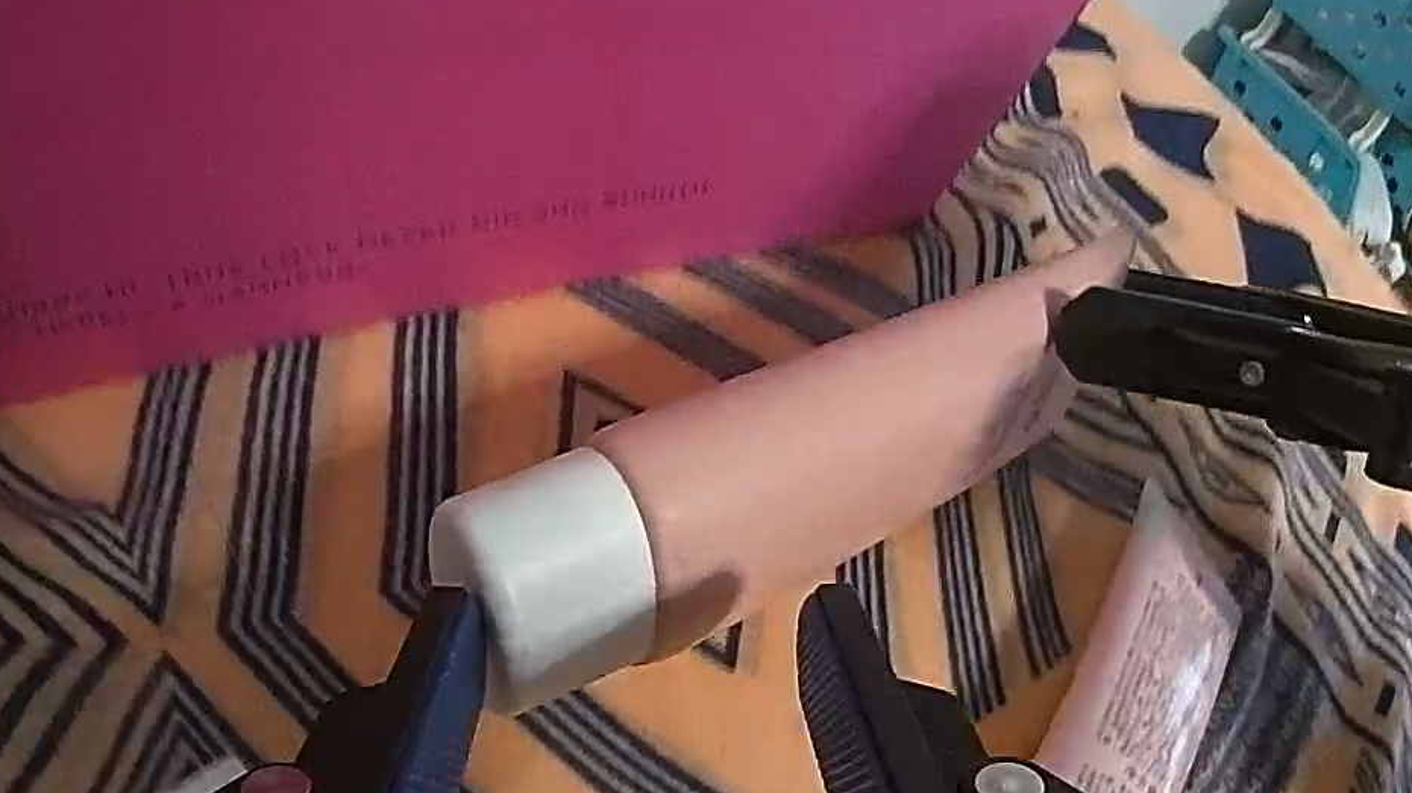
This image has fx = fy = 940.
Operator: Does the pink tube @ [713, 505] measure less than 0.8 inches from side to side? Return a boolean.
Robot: false
